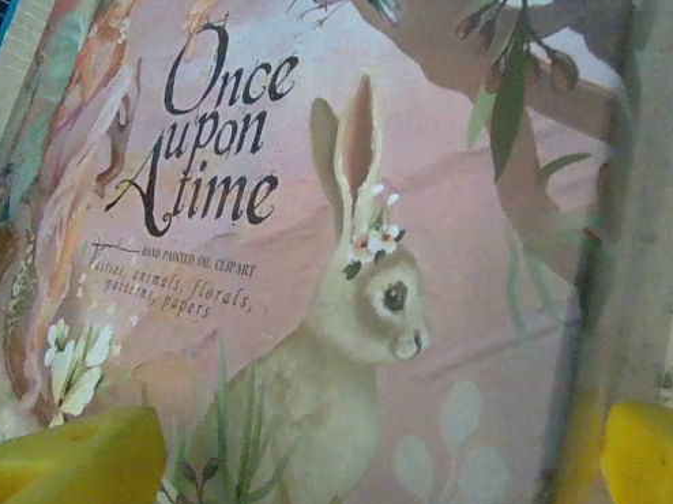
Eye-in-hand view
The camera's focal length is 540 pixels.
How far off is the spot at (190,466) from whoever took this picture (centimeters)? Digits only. 10.4
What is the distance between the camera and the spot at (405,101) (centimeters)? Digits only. 9.2
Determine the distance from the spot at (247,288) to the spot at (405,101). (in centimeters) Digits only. 4.7
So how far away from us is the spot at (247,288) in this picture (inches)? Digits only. 4.2
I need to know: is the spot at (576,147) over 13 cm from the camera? No
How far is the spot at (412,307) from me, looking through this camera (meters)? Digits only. 0.081
